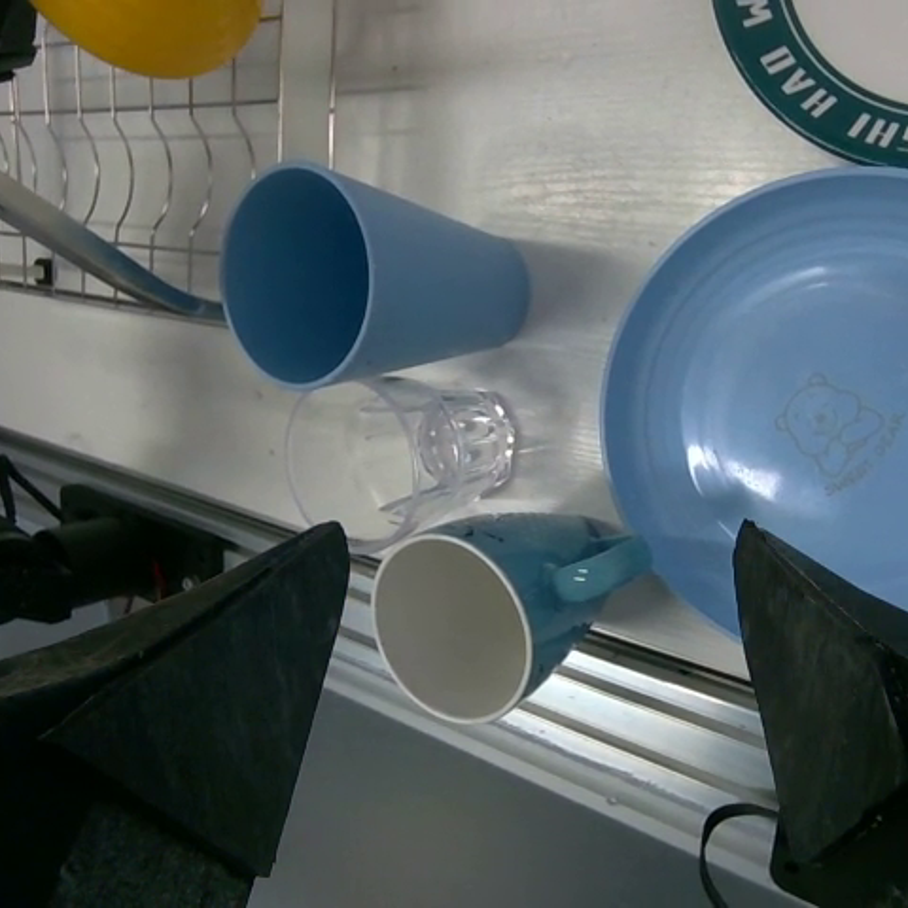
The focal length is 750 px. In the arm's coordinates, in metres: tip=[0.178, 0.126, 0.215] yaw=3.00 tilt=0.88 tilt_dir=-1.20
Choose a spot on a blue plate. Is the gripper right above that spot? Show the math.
Blue plate: pixel (865, 364)
Spot straight below the gripper: (797, 435)
Offset right in the image ≈ 0.026 m
Offset up in the image ≈ 0.031 m
Image right, in the arm's axes = (cos(yaw), sin(yaw)) = (cos(3.00), sin(3.00)) = (-0.990, 0.141)
Image up, in the arm's axes = (-sin(yaw), cos(yaw)) = (-0.141, -0.990)
Move = offset right × image right + offset up × image up = 0.026 × (-0.990, 0.141) + 0.031 × (-0.141, -0.990) = (-0.030, -0.027) m
New position = tip + move = (0.178, 0.126) + (-0.030, -0.027) = (0.148, 0.099) m
Distance to move = √((-0.030)² + (-0.027)²) = 0.040 m
Lined up (within 0.02 m)? 0.040 ≥ 0.02, so no
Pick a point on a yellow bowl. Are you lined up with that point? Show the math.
Yellow bowl: pixel (163, 38)
Spot straight below the gripper: (797, 435)
Offset right in the image ≈ -0.266 m
Offset up in the image ≈ 0.179 m
Image right, in the arm's axes = (cos(yaw), sin(yaw)) = (cos(3.00), sin(3.00)) = (-0.990, 0.141)
Image up, in the arm's axes = (-sin(yaw), cos(yaw)) = (-0.141, -0.990)
Move = offset right × image right + offset up × image up = -0.266 × (-0.990, 0.141) + 0.179 × (-0.141, -0.990) = (0.238, -0.215) m
New position = tip + move = (0.178, 0.126) + (0.238, -0.215) = (0.416, -0.089) m
Distance to move = √(0.238² + (-0.215)²) = 0.321 m
Lined up (within 0.02 m)? 0.321 ≥ 0.02, so no
